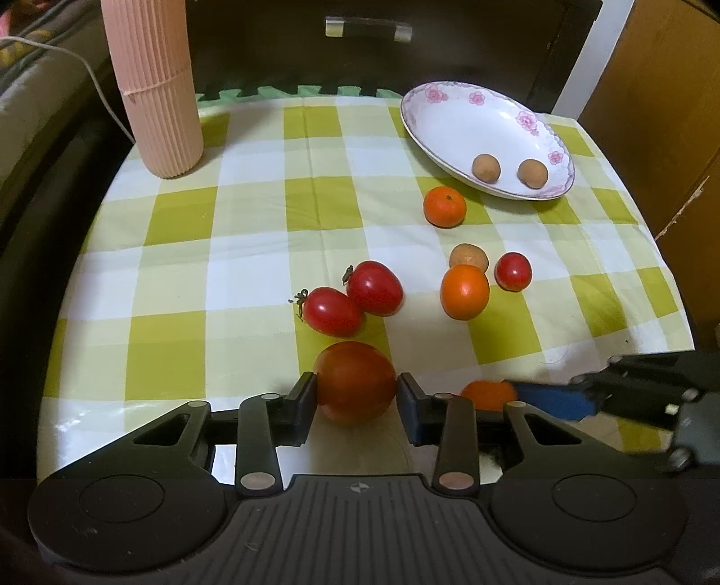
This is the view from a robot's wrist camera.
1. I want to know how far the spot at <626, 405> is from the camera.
around 11.5 cm
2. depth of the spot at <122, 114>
around 24.4 cm
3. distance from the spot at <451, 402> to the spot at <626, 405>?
around 9.8 cm
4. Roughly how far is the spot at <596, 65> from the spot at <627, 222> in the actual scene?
around 73.9 cm
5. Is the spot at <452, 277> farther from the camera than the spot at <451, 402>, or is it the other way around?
the spot at <452, 277>
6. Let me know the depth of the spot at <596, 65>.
around 58.6 cm
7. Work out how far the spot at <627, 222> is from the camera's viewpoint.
around 29.6 cm
